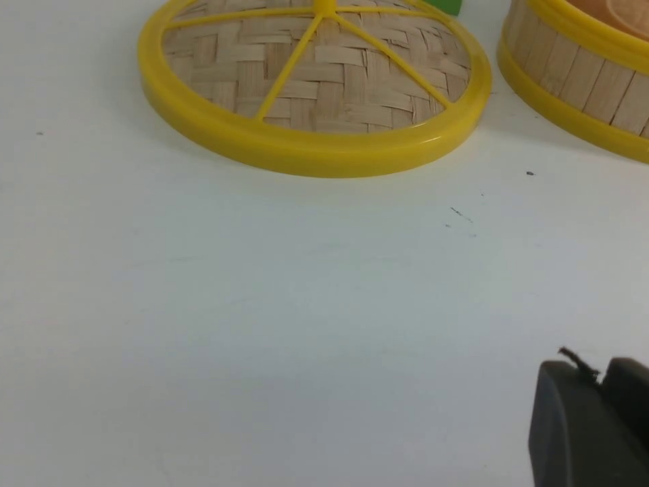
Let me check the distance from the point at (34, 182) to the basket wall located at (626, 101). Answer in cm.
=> 32.4
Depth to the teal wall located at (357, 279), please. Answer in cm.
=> no teal wall visible
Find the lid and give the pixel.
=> (315, 87)
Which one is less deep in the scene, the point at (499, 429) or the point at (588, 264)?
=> point at (499, 429)
